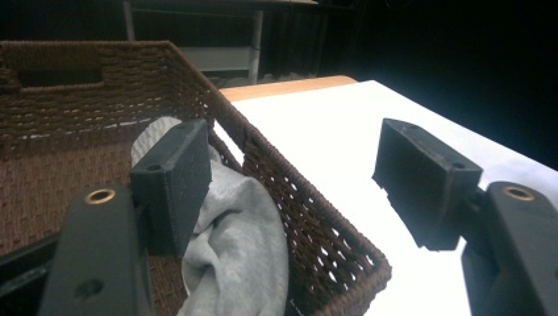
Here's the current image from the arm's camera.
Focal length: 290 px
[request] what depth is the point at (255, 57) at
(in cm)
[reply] The depth is 182.4cm.
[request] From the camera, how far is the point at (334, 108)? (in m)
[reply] Maybe 0.581m.
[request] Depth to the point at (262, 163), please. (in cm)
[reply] About 22.5cm.
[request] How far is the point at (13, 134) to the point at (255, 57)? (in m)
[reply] Roughly 1.621m in a straight line.
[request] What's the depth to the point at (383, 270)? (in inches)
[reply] Looks like 5.6in.
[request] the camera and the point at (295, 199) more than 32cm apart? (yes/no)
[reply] no
